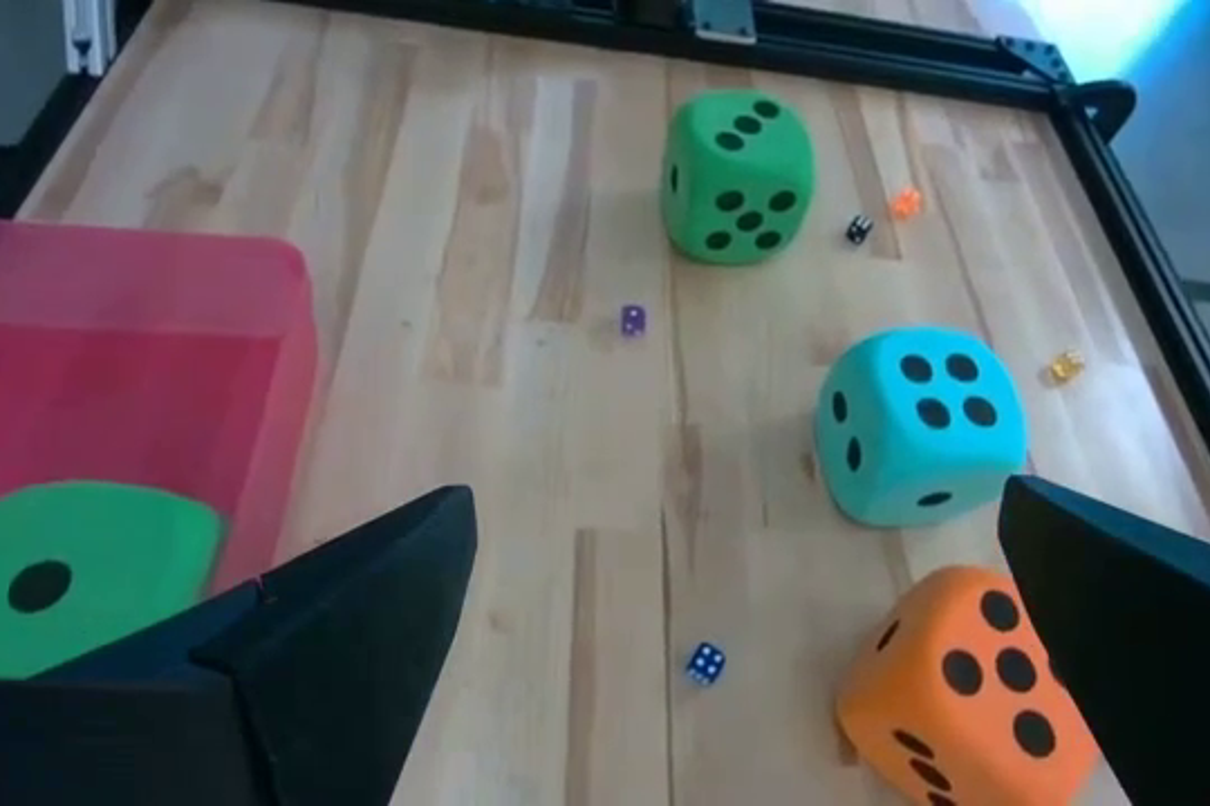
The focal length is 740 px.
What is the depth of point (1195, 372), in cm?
48.7
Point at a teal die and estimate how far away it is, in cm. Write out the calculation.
Pixel: (922, 433)
Opposite edges: (817, 437), (1022, 415)
Apparent size = √((1022 - 817)² + (437 - 415)²) = 206 px
True size ≈ 10.3 cm
Distance from the camera = focal length · true size / apparent size = 740 · 10.3 / 206 = 37.0 cm
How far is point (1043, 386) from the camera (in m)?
0.474
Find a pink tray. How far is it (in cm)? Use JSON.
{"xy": [144, 332], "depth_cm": 37.5}
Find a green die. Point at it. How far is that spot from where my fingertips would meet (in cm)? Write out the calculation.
Where the fingertips would meet: at (757, 524), depth ≈ 10.9 cm
Green die: at (738, 175), depth ≈ 41.9 cm
Forward = object depth - fingertip depth = 41.9 - 10.9 = 31.0 cm
Right of the fingertips ≈ 1.9 cm
Down from the fingertips ≈ -14.7 cm
Distance = √(forward² + right² + down²) = √(31.0² + 1.9² + (-14.7)²) = 34.4 cm
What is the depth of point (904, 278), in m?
0.503
